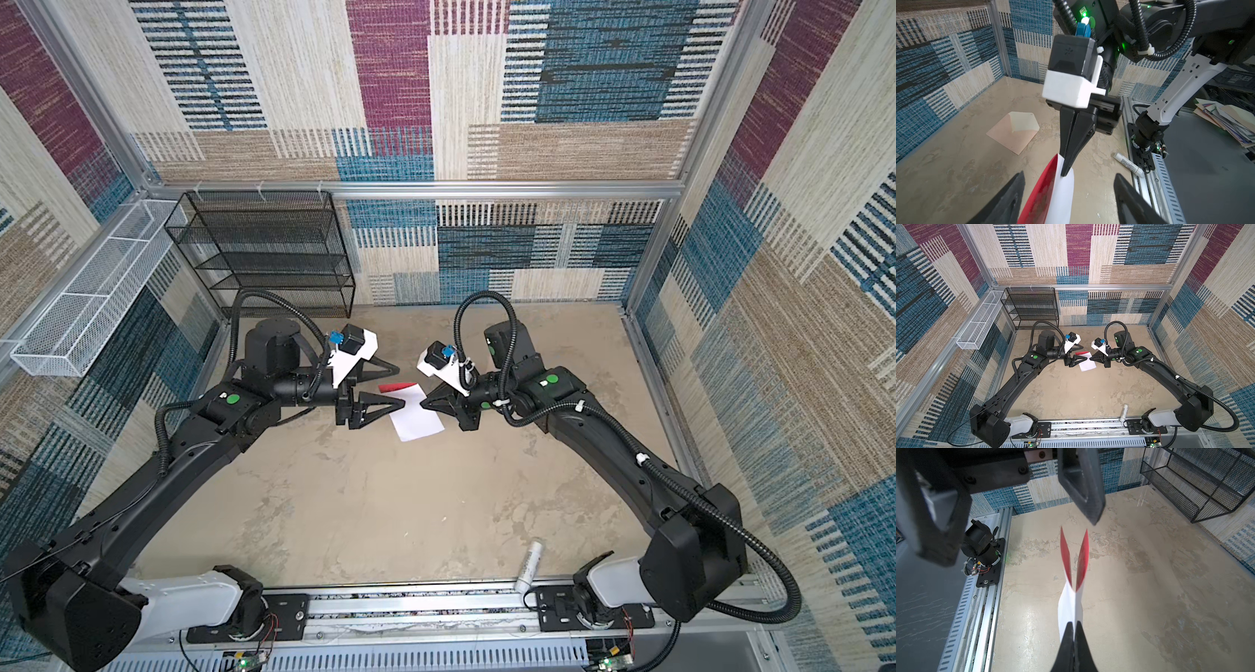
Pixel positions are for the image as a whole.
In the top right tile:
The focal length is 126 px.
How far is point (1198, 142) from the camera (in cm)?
55.6
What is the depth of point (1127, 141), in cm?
52.3
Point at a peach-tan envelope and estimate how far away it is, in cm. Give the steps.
Position in the image: (1014, 133)
Edge pixels: (1002, 144), (1028, 112)
Size in pixels = √((1028 − 1002)² + (144 − 112)²) = 41 px
Physical size ≈ 16.6 cm
Depth = focal length × physical size ÷ size in pixels = 126 × 16.6 ÷ 41 = 51.0 cm
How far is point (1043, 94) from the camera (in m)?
0.095
